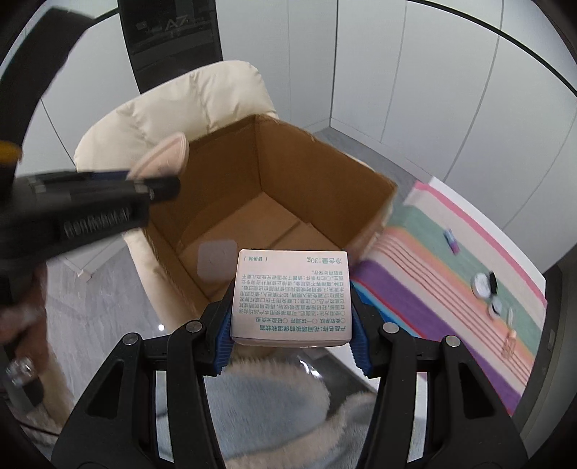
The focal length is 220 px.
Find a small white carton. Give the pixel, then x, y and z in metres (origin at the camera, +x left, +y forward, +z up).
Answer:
(292, 289), at (-0.001, 0.092, -0.026)

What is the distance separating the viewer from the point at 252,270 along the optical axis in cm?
9.6

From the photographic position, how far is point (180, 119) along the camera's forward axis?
42.6cm

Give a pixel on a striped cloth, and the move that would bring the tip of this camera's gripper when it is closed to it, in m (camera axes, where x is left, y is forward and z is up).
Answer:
[451, 289], offset (-0.322, 0.214, -0.085)

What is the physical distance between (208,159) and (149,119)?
0.649ft

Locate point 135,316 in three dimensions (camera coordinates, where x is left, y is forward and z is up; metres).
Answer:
(0.670, 0.742, -0.383)

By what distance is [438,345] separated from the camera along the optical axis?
63mm

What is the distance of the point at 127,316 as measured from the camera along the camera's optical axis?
2.417ft

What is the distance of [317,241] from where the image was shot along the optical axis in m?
0.459

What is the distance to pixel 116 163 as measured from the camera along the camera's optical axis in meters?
0.335

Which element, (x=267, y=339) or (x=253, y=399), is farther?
(x=253, y=399)

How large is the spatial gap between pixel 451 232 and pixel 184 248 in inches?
23.45

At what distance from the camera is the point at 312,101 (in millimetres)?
1232

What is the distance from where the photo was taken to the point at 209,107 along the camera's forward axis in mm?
461

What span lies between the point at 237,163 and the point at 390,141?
111.1 cm

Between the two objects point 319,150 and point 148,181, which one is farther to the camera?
point 319,150

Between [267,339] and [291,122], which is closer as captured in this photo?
[267,339]

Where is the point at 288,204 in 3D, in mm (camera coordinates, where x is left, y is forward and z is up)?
(1, 491, 53)

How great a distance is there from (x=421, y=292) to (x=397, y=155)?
109.8 centimetres
